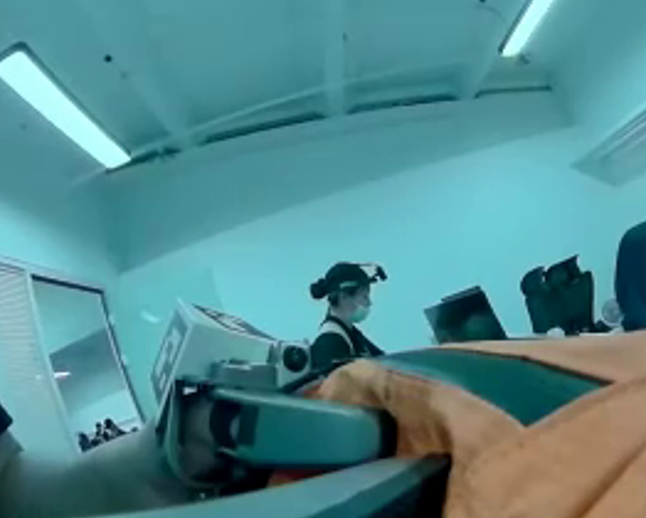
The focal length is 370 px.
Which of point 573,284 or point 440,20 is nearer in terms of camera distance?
point 573,284

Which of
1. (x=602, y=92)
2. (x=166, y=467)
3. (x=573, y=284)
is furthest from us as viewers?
(x=602, y=92)

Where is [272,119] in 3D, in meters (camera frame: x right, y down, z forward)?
(-0.543, -1.364, 3.755)

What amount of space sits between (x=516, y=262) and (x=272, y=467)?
3.296m

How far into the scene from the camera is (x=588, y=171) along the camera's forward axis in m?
3.127

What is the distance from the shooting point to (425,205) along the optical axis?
10.713ft

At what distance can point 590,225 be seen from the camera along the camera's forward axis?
2.969 m

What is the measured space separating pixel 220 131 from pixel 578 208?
362.4 centimetres

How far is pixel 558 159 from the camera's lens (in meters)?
3.210

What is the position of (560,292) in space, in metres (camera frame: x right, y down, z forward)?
(1.423, 0.206, 1.937)

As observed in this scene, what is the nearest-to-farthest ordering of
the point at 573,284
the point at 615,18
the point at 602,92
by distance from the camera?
the point at 573,284 < the point at 615,18 < the point at 602,92

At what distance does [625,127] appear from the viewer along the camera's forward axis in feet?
7.847

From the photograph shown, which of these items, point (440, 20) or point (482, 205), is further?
point (482, 205)

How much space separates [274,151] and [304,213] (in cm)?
71.6

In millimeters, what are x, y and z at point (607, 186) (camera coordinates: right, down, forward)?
(2877, -812, 3054)

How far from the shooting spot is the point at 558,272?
77.54 inches

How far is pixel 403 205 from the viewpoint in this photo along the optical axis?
3.297 metres

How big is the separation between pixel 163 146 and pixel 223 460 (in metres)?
3.846

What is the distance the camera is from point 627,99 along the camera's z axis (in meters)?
2.518

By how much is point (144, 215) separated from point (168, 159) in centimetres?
59.6

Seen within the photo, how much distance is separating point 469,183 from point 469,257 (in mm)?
740

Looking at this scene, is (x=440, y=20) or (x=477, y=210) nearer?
(x=440, y=20)

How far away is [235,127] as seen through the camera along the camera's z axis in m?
3.749
